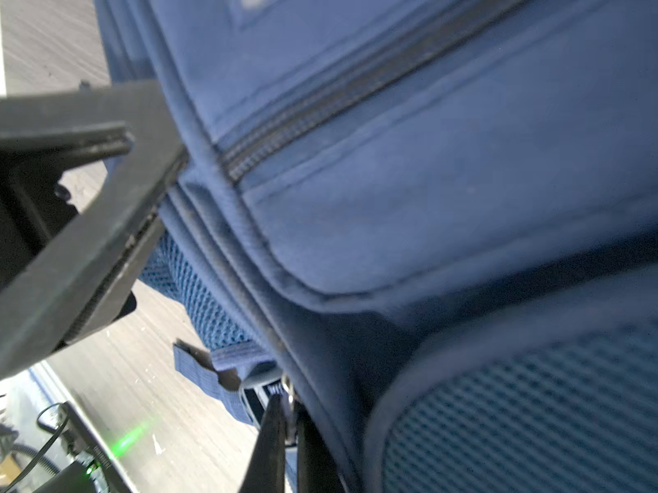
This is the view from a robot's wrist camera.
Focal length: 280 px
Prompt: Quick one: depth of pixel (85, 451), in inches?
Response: Maybe 12.8 inches.

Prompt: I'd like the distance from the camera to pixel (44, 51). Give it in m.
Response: Maybe 0.225 meters.

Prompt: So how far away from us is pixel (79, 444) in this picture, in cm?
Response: 33.0 centimeters, roughly.

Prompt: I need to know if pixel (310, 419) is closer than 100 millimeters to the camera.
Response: Yes

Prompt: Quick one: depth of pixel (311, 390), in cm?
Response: About 7.8 centimeters.

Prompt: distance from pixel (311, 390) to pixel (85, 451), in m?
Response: Best guess: 0.451 meters.

